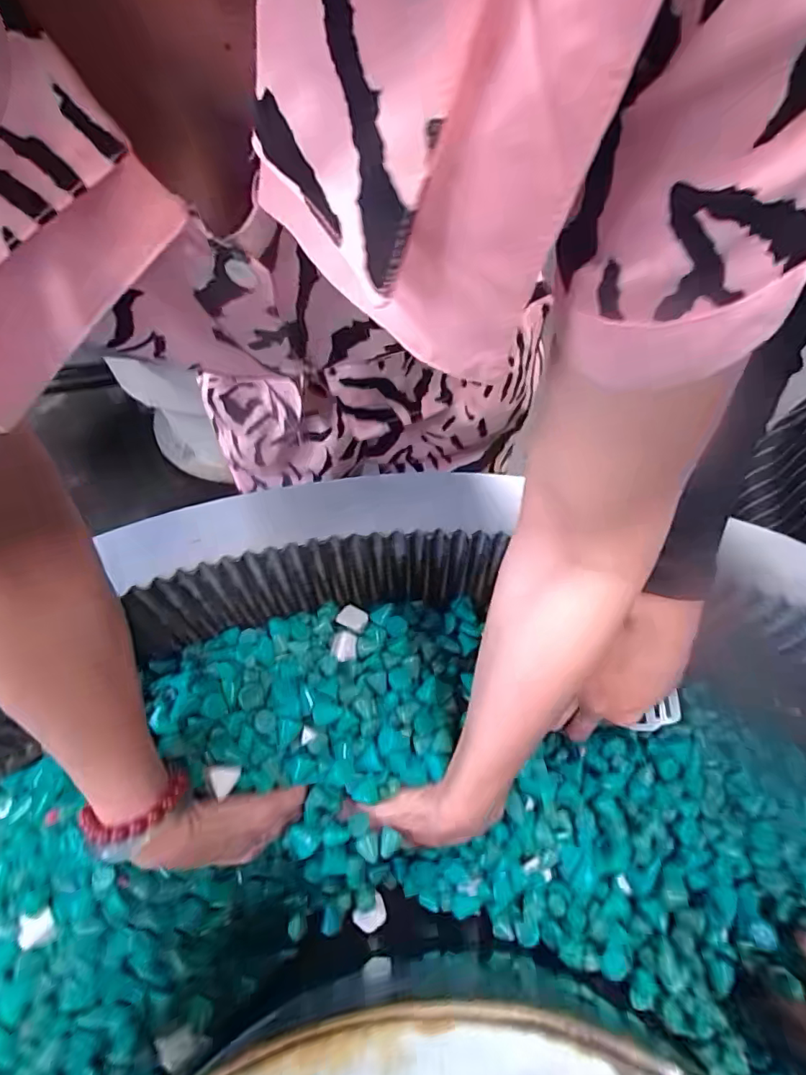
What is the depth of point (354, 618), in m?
0.436
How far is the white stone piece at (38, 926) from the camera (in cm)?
35.2
